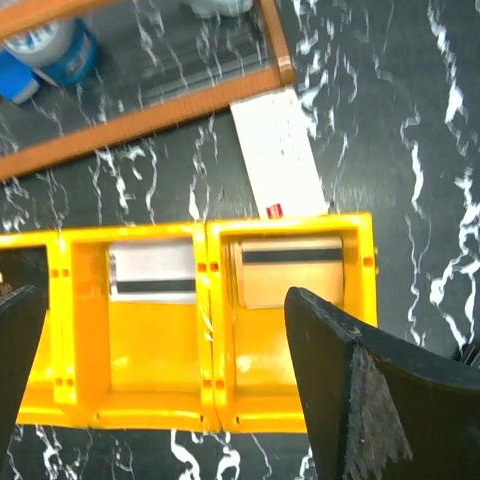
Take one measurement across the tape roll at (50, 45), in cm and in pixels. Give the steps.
Physical size ≈ 5.1 cm
Edges: (16, 57), (73, 34)
Size in the image = √((73 − 16)² + (57 − 34)²) = 61 px
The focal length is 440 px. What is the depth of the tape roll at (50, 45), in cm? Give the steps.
Depth = focal length × physical size / size in the image = 440 × 5.1 / 61 = 36.8 cm
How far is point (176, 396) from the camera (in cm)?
39.6
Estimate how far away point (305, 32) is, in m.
0.393
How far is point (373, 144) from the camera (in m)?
0.382
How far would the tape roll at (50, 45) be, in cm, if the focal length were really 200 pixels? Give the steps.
Depth = focal length × physical size / size in the image = 200 × 5.1 / 61 = 16.7 cm
